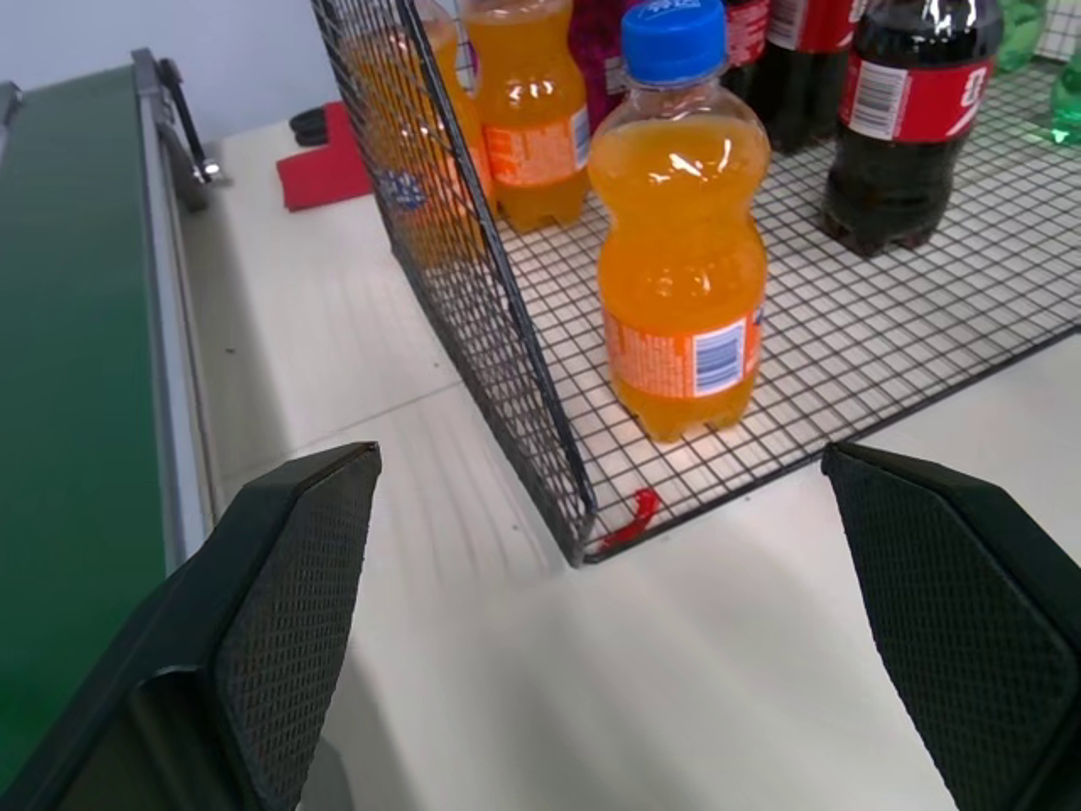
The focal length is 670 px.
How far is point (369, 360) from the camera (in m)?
0.350
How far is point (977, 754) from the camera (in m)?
0.068
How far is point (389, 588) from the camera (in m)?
0.256
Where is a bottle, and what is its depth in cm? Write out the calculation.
Pixel: (921, 51)
Edge pixels: (843, 100), (965, 139)
Size in the image = √((965 - 843)² + (139 - 100)²) = 128 px
Physical size ≈ 5.7 cm
Depth = focal length × physical size / size in the image = 670 × 5.7 / 128 = 29.8 cm
